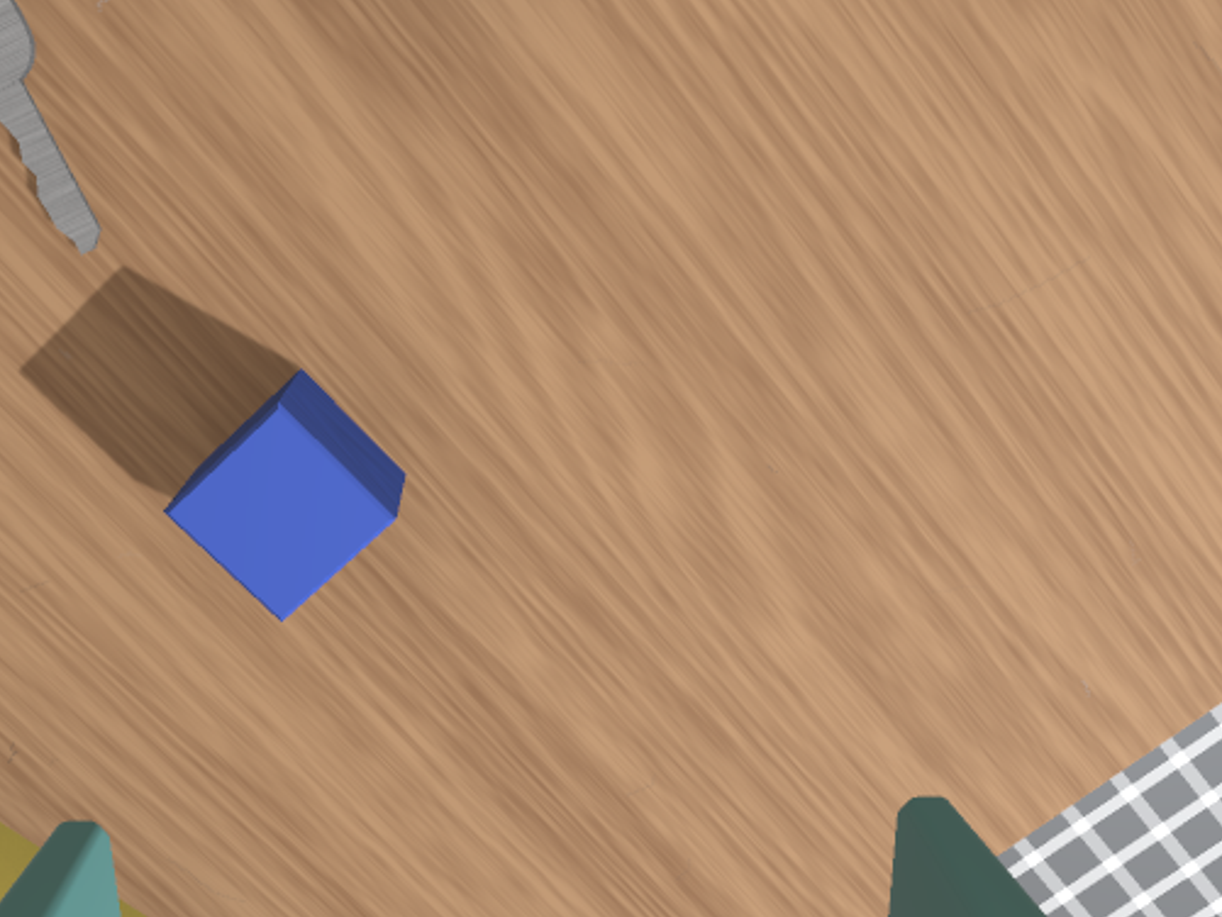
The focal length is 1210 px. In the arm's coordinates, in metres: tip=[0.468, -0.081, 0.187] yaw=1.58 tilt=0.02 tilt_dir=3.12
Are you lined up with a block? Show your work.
Block: pixel (291, 496)
Where the gripper would land: (492, 424)
Error right in the picture ≈ -0.038 m
Error up in the picture ≈ -0.005 m
Picture right, in the arm's axes = (cos(yaw), sin(yaw)) = (cos(1.58), sin(1.58)) = (-0.009, 1.000)
Picture up, in the arm's axes = (-sin(yaw), cos(yaw)) = (-1.000, -0.009)
Move = error right × picture right + error up × picture up = -0.038 × (-0.009, 1.000) + (-0.005) × (-1.000, -0.009) = (0.005, -0.038) m
New position = tip + move = (0.468, -0.081) + (0.005, -0.038) = (0.473, -0.119) m
Distance to move = √(0.005² + (-0.038)²) = 0.038 m
Lined up (within 0.02 m)? 0.038 ≥ 0.02, so no
